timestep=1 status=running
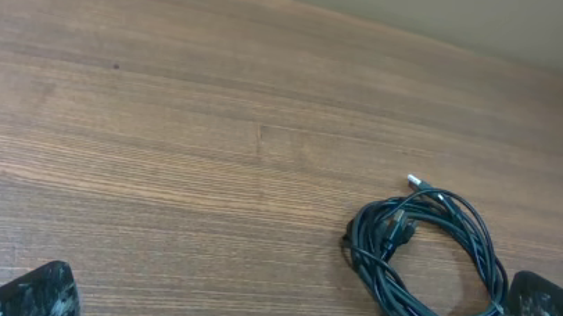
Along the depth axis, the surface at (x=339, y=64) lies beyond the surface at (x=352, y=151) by 4.2 inches.
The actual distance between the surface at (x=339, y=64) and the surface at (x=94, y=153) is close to 11.6 inches.
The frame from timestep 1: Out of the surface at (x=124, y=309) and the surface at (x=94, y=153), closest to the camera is the surface at (x=124, y=309).
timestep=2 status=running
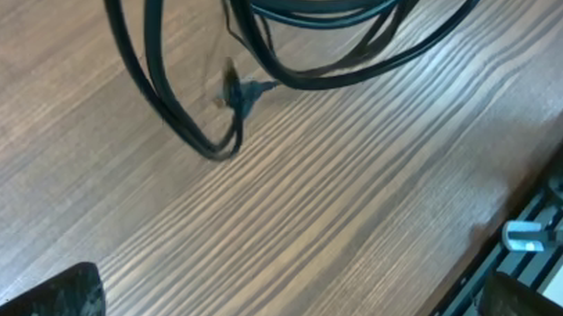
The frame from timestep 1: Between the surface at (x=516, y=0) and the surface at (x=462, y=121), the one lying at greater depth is the surface at (x=516, y=0).
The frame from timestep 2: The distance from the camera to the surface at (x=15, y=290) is 14.5 inches.
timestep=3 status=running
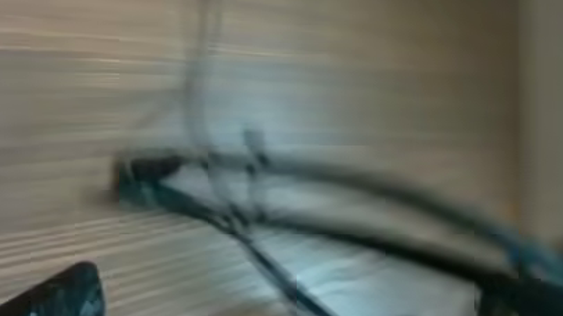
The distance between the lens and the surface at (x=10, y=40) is 11.9 inches.
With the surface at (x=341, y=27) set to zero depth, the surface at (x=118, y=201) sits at -5.6 inches.
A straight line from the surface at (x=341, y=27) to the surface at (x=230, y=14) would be 5.8 inches long.
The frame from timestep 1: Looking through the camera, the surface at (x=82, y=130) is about 12.7 inches away.
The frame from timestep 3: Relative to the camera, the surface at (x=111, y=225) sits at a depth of 13.9 inches.
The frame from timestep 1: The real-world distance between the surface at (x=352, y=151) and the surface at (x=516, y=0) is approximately 17.0 inches.
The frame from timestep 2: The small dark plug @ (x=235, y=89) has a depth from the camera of 16.6 inches.
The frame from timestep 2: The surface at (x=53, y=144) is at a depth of 15.5 inches.
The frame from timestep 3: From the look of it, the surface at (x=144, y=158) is 14.4 inches from the camera.
